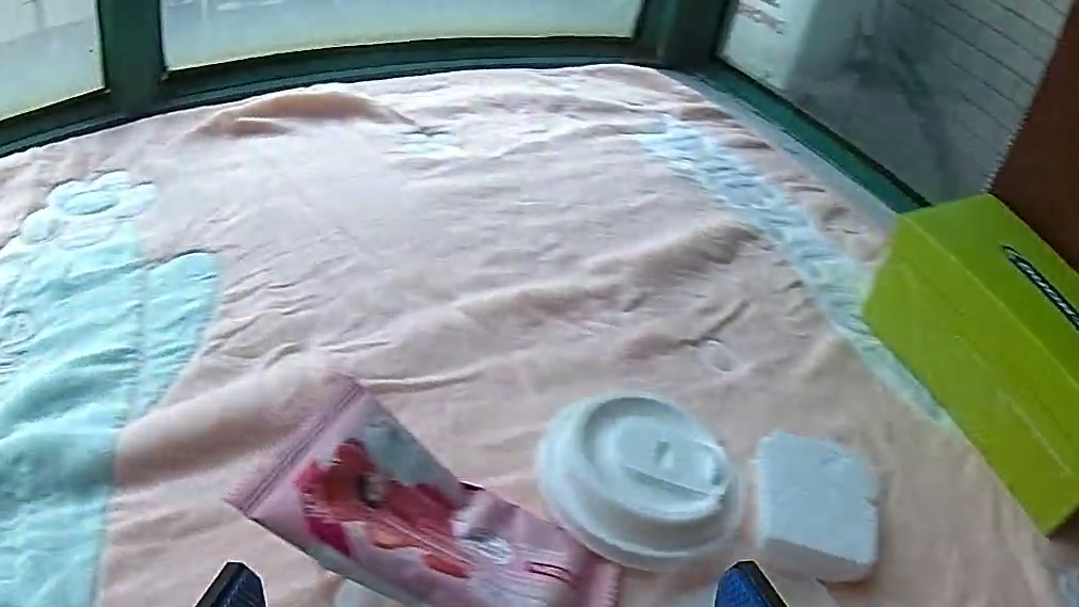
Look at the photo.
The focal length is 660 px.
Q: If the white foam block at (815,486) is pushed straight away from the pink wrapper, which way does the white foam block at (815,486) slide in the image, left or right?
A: right
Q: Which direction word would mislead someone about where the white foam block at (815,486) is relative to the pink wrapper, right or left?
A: left
